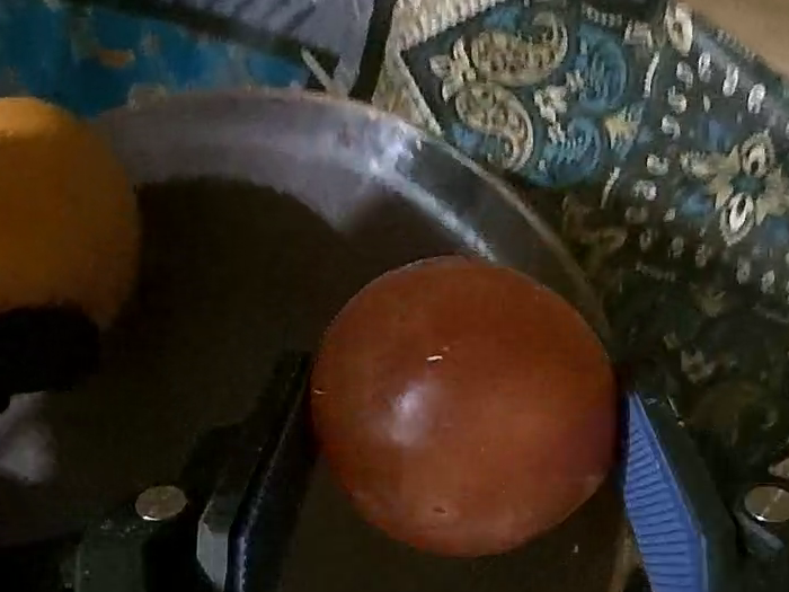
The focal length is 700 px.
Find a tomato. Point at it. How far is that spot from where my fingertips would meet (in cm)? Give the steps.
Where the fingertips would meet: pixel (467, 392), depth: about 12.9 cm
Tomato: pixel (463, 392), depth: about 9.0 cm
Forward = object depth - fingertip depth = 9.0 - 12.9 = -3.9 cm
Right of the fingertips: about -0.1 cm
Down from the fingertips: about -1.1 cm
Straight-line distance = sqrt(forward^2 + right^2 + down^2) = sqrt((-3.9)^2 + (-0.1)^2 + (-1.1)^2) = 4.1 cm
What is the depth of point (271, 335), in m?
0.157
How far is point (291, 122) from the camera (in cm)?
18.4
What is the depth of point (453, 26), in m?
0.194
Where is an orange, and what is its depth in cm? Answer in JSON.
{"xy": [6, 204], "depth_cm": 11.7}
